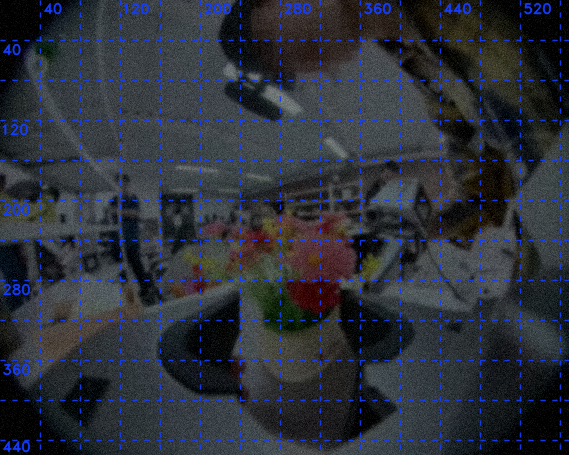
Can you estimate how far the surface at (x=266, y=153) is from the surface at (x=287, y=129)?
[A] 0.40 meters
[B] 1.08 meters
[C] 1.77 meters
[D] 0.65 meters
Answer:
[B]
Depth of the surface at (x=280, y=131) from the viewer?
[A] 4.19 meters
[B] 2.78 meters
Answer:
[B]
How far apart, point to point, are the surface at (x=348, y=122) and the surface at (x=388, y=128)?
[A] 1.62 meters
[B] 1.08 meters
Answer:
[B]
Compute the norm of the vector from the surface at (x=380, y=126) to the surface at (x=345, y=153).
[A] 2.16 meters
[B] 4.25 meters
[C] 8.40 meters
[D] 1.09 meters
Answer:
[D]
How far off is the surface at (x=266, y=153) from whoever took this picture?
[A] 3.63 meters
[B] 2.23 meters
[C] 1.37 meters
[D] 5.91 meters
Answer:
[A]
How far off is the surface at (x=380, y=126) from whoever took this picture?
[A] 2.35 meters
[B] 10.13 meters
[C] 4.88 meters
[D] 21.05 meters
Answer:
[A]
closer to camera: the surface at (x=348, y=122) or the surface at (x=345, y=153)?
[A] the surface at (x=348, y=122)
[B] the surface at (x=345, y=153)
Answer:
[A]
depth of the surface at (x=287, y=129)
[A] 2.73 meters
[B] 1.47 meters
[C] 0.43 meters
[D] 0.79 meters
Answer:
[A]
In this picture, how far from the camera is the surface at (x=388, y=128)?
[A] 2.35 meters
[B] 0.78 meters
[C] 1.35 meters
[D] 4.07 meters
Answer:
[A]
